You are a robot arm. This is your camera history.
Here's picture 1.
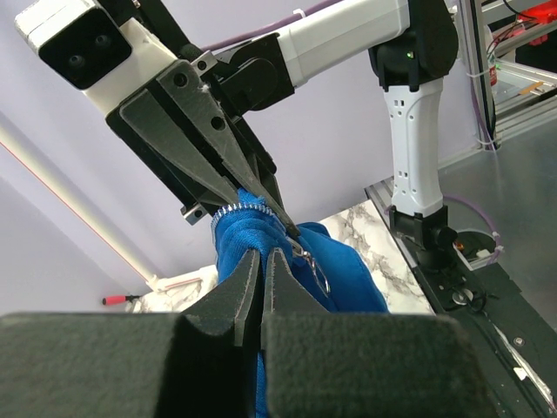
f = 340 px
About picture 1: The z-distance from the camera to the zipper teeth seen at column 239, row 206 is 190 mm.
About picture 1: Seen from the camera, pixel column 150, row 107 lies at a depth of 199 mm.
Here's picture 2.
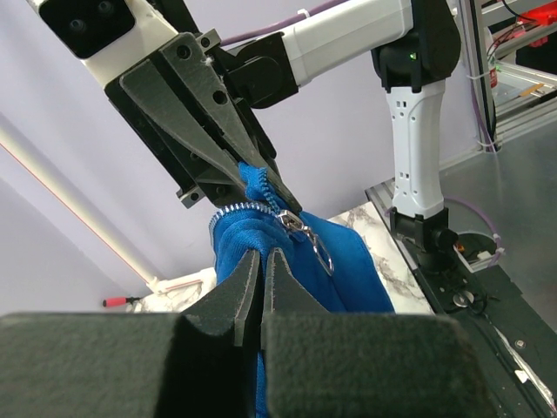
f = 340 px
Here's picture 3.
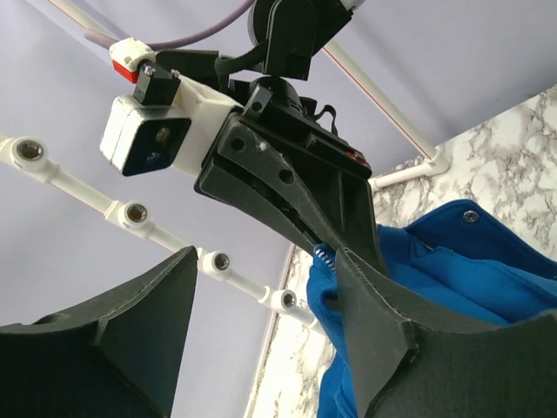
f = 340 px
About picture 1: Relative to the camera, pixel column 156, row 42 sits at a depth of 214 mm.
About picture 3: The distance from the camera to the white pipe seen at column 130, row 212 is 493 mm.
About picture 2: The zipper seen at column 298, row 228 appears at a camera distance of 183 mm.
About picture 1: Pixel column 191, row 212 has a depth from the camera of 252 mm.
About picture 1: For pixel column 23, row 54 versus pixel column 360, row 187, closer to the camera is pixel column 23, row 54.
